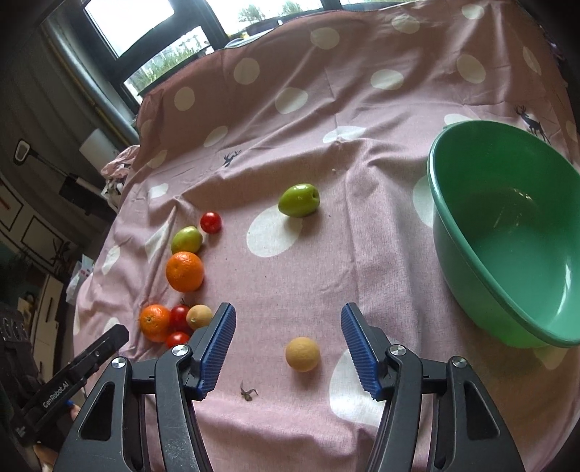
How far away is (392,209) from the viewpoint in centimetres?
16.9

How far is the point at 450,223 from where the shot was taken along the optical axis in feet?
0.311

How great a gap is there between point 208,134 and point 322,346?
52.3cm

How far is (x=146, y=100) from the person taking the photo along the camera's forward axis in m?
0.439

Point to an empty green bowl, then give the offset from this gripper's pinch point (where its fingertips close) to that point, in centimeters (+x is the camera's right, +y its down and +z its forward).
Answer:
[452,225], offset (8.4, -4.9, -3.6)

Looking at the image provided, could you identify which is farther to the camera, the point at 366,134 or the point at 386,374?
the point at 366,134

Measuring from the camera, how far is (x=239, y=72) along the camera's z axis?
398 mm

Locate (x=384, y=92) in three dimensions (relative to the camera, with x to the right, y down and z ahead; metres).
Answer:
(0.175, -0.286, 0.308)

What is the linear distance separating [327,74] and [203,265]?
424 mm

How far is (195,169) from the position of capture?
405mm

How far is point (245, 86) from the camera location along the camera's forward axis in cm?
41.7

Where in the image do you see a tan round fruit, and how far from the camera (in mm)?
(302, 354), 145 mm

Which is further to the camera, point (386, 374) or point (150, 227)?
point (150, 227)

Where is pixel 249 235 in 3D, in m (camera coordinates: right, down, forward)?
(-0.046, -0.016, 0.258)

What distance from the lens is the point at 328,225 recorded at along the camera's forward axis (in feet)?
0.725

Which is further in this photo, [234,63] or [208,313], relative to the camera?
[234,63]

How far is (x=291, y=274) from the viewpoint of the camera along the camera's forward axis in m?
0.210

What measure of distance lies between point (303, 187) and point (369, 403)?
0.201m

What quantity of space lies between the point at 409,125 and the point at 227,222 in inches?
11.80
